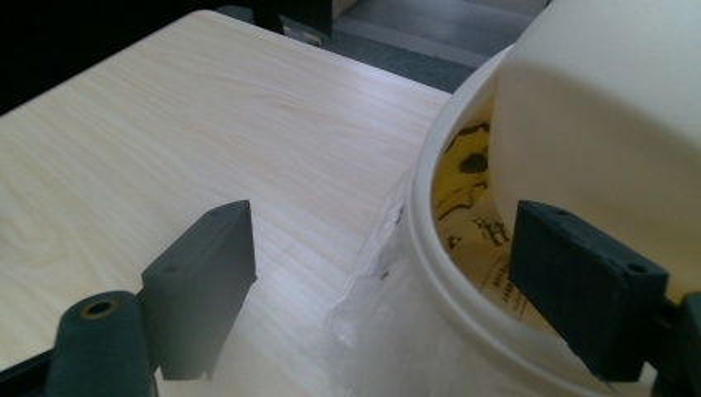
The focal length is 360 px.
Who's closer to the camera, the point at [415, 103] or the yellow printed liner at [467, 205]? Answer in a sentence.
The yellow printed liner at [467, 205] sits closer.
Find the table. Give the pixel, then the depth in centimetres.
[167, 166], 34.1 cm
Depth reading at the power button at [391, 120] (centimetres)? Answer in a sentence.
The camera can't see the power button from here.
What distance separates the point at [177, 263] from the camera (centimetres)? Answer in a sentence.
It's roughly 6.9 cm from the lens.
